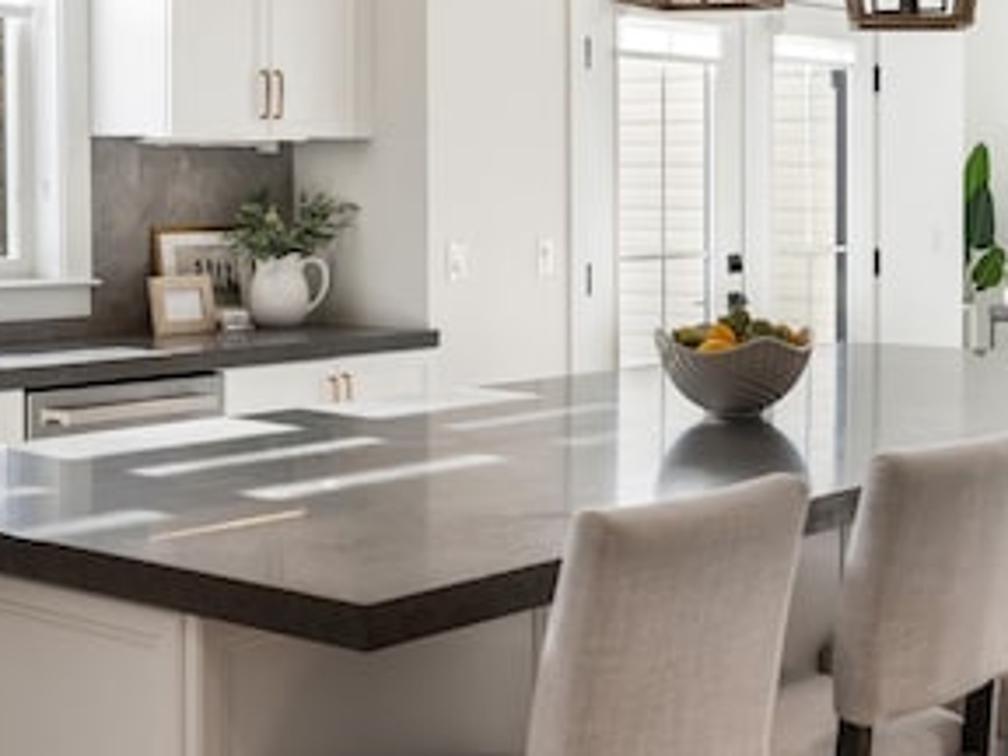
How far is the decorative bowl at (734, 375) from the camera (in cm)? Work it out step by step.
Edges: (658, 348), (811, 356)
True size ≈ 26.3 cm
Size in pixels = √((811 - 658)² + (356 - 348)²) = 153 px
Focal length ≈ 1970 px
Distance = focal length × true size / size in pixels = 1970 × 26.3 / 153 = 338.6 cm
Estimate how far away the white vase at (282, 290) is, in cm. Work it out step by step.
Edges: (244, 286), (331, 286)
True size ≈ 25.0 cm
Size in pixels = 331 - 244 = 87 px
Distance = focal length × true size / size in pixels = 1970 × 25.0 / 87 = 566.1 cm
